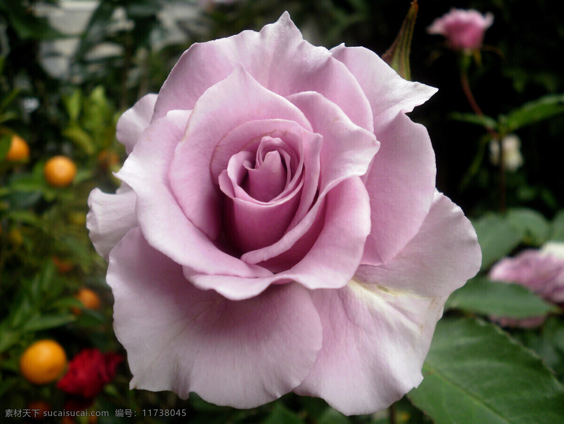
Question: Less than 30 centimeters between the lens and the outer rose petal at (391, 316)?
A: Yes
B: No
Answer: A: Yes

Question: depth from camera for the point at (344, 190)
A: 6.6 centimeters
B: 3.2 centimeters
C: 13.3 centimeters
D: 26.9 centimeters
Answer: C: 13.3 centimeters

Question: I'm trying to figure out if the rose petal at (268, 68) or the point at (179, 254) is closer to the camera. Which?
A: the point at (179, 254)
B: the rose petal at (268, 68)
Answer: A: the point at (179, 254)

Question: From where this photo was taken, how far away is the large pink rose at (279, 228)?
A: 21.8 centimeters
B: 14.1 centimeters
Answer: B: 14.1 centimeters

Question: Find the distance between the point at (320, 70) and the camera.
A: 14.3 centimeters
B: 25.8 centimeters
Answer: A: 14.3 centimeters

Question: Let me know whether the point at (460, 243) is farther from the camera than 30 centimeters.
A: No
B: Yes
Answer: A: No

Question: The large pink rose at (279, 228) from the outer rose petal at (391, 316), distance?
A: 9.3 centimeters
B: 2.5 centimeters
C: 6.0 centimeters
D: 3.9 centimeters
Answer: D: 3.9 centimeters

